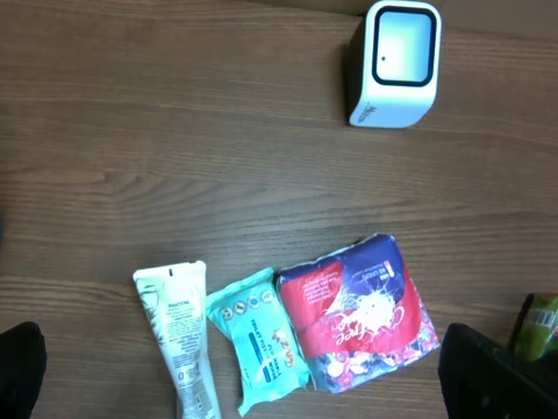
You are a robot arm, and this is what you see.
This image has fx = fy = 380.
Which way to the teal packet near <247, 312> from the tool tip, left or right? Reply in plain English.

Aligning the TCP with the teal packet near <247, 312> requires a shift to the right.

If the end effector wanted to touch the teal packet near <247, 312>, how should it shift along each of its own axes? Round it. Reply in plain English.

The hand-frame displacement from the fingertips to the teal packet near <247, 312> is 1 cm right, 19 cm down and 23 cm forward.

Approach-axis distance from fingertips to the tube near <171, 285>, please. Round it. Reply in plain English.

Projected onto the approach axis, the distance from the fingertips to the tube near <171, 285> comes to 24 cm.

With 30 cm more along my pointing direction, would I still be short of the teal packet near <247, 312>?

No.

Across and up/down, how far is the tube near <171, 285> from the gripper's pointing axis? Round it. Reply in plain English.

The alignment correction needed for the tube near <171, 285> in gripper coordinates is 7 cm left and 17 cm down.

